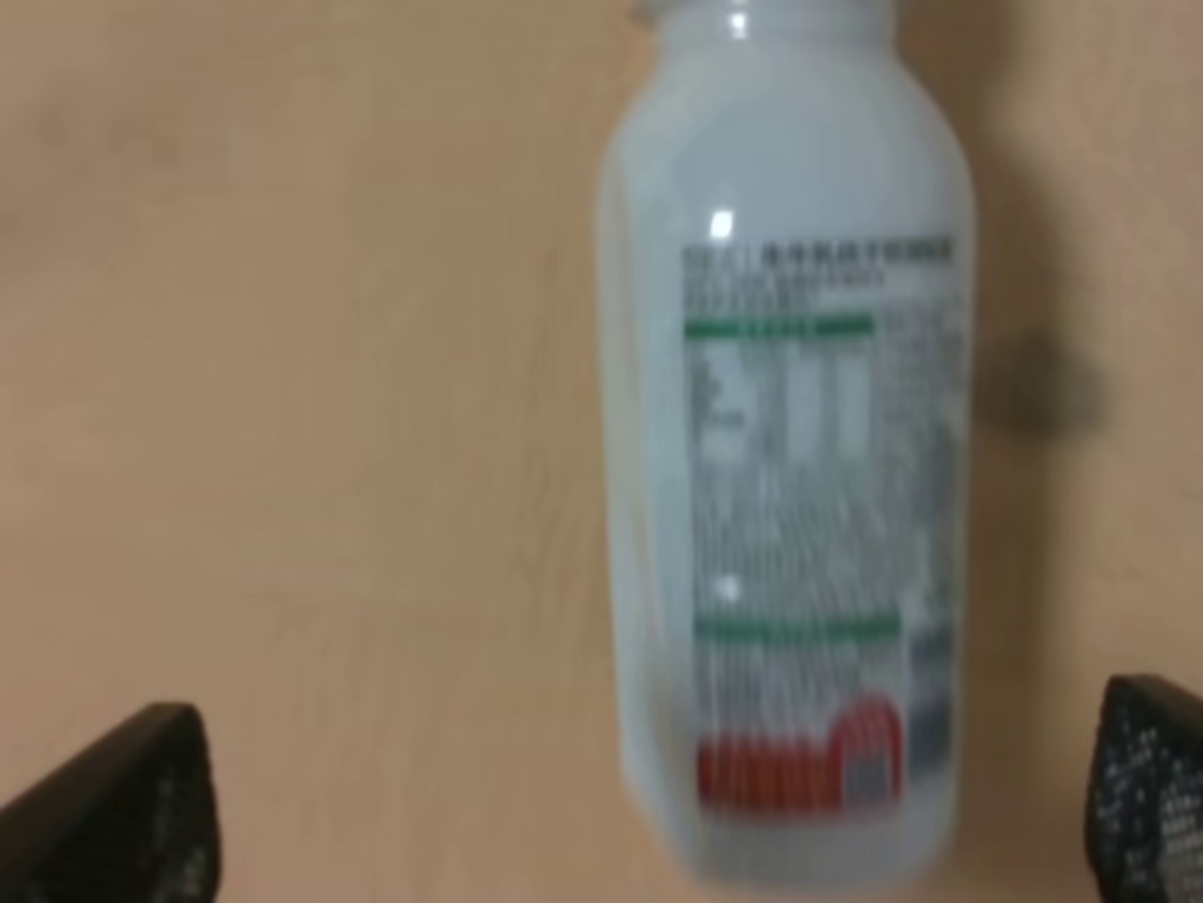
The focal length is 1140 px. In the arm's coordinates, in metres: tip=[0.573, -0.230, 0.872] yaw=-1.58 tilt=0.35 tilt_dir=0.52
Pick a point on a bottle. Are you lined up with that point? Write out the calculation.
Bottle: at (786, 196)
Where the gripper would land: (673, 615)
Offset right in the picture ≈ 0.014 m
Offset up in the picture ≈ 0.061 m
Picture right, in the arm's axes = (cos(yaw), sin(yaw)) = (cos(-1.58), sin(-1.58)) = (-0.009, -1.000)
Picture up, in the arm's axes = (-sin(yaw), cos(yaw)) = (1.000, -0.009)
Move = offset right * picture right + offset up * picture up = 0.014 * (-0.009, -1.000) + 0.061 * (1.000, -0.009) = (0.061, -0.015) m
Goal = tip + move = (0.573, -0.230) + (0.061, -0.015) = (0.634, -0.245) m
Length of the move = sqrt(0.061^2 + (-0.015)^2) = 0.063 m
Lined up (within 0.02 m)? 0.063 >= 0.02, so no
